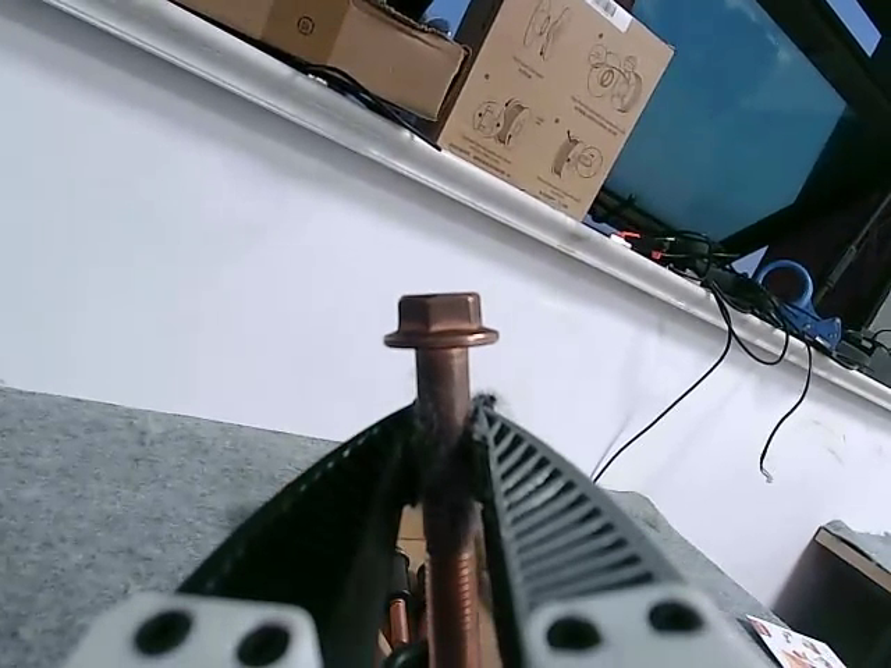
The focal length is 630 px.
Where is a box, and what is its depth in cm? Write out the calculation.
Location: (564, 73)
Edges: (457, 37), (630, 129)
Span in pixels = √((630 − 457)² + (129 − 37)²) = 196 px
Real span ≈ 17.8 cm
Distance = focal length × real span / span in pixels = 630 × 17.8 / 196 = 57.2 cm
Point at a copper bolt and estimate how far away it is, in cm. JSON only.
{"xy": [440, 326], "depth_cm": 11.8}
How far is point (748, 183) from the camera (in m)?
0.990
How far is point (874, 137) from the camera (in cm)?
96.5
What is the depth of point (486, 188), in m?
0.503
